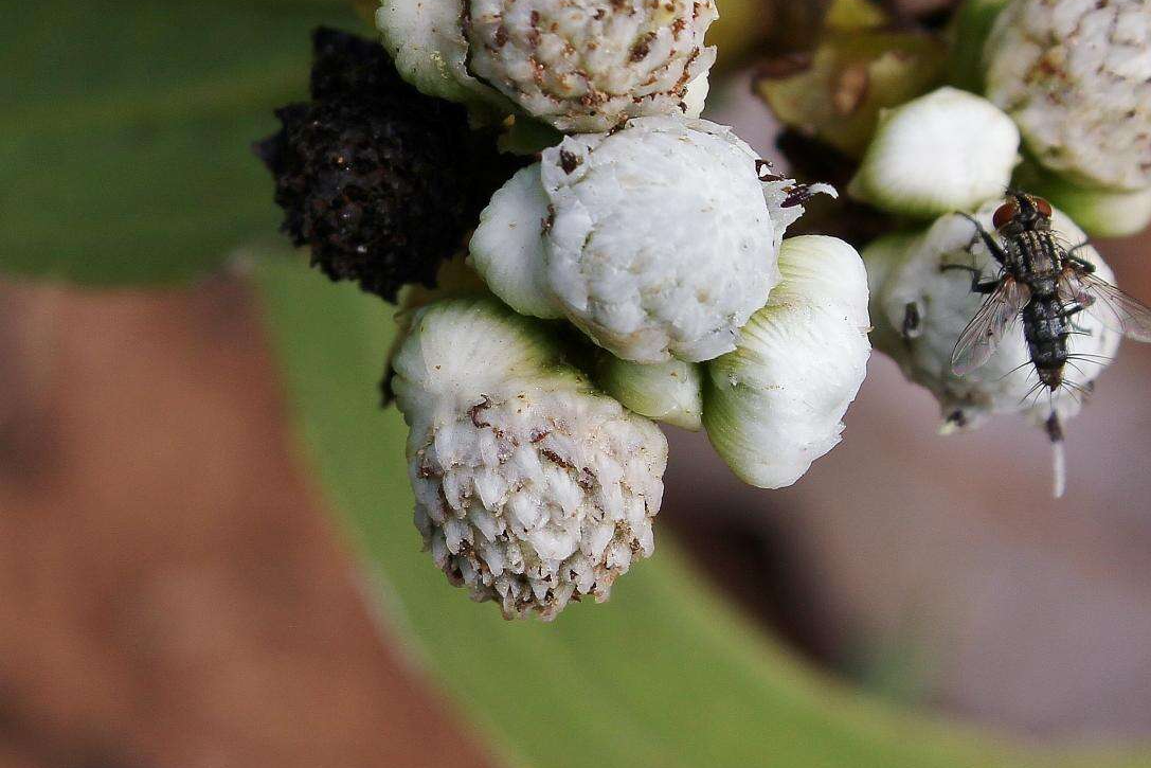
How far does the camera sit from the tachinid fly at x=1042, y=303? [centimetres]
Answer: ~7.6 cm.
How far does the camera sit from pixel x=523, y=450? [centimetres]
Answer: ~6.7 cm.
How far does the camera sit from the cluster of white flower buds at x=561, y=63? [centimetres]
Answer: ~6.7 cm.
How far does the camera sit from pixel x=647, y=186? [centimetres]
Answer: ~6.7 cm.
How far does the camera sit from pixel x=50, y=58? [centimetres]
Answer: ~10.6 cm.
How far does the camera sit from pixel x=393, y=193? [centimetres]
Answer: ~7.1 cm.
